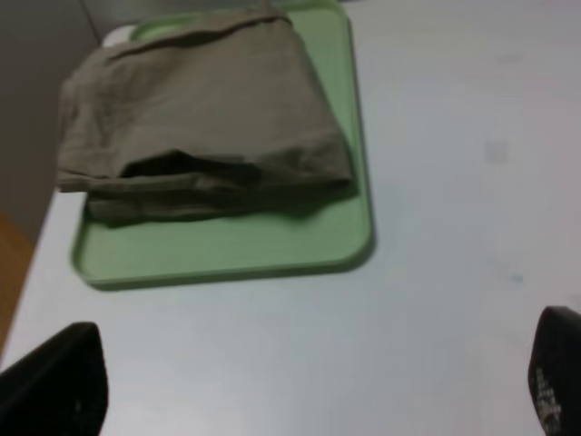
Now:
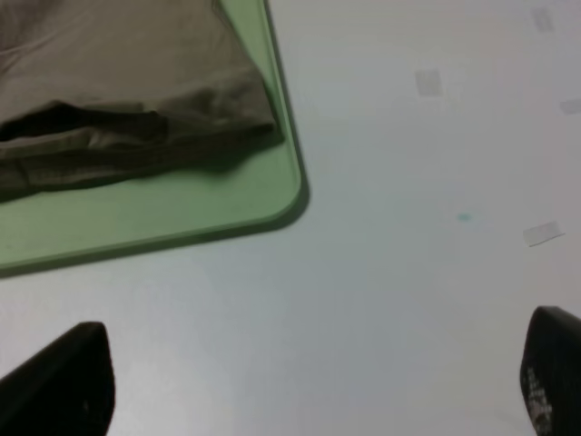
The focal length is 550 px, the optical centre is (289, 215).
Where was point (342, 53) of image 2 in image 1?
[417, 120]
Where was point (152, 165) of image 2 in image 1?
[243, 207]
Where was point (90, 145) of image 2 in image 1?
[196, 187]
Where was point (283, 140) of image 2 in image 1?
[357, 193]
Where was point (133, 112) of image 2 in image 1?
[235, 162]
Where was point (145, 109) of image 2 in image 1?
[245, 161]
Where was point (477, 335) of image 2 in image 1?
[521, 386]
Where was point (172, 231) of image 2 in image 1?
[254, 264]
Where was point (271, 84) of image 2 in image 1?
[352, 144]
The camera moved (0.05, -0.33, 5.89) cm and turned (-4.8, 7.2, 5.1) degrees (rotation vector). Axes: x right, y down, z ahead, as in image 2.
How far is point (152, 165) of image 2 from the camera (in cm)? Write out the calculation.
Same point in image 1: (243, 207)
Lens distortion: small
Without the rotation = (243, 207) rotated by (4.8, -7.2, -5.1) degrees = (169, 168)
Shift in x = 169 − 152 = 17 px
Pixels from centre = 169 − 289 = -120 px
Depth = (focal length × move right − pixels from centre × move ahead) / shift = (550 × 0.05 − (-120) × 5.89) / 17 = (27.5 − (-706.8)) / 17 = 734.3 / 17 = 43.2 cm
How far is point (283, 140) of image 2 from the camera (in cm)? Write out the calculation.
Same point in image 1: (357, 193)
Lens distortion: small
Without the rotation = (357, 193) rotated by (4.8, -7.2, -5.1) degrees = (284, 144)
Shift in y = 144 − 140 = 4 px, too small to triangulate
Depth by eye ≈ 44.1 cm
